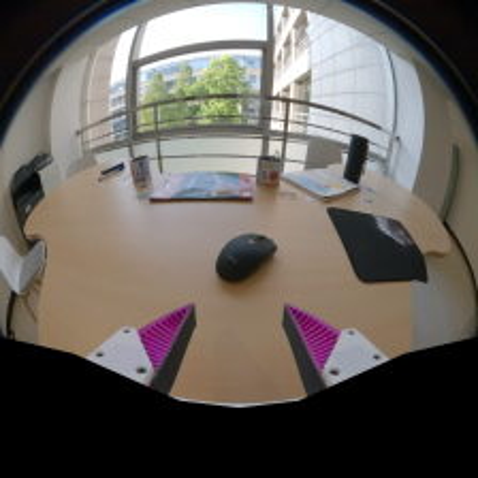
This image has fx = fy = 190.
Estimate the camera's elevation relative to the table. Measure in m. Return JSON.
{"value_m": 0.219}
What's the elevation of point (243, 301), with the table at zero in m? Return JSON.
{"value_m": 0.000}
